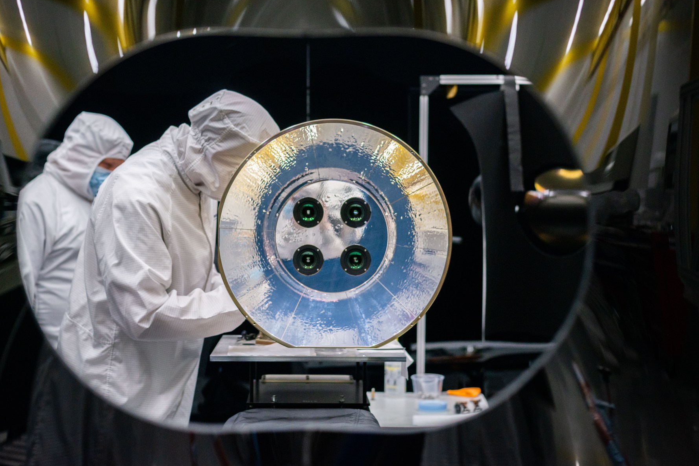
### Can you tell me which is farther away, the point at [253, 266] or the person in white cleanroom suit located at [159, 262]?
person in white cleanroom suit located at [159, 262]

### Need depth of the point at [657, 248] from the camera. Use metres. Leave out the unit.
1.80

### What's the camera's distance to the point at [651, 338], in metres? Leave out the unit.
1.82

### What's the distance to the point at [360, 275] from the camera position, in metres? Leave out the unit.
1.92

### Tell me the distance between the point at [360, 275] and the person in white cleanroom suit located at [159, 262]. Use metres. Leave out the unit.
1.07

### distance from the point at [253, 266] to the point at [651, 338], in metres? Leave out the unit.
0.77

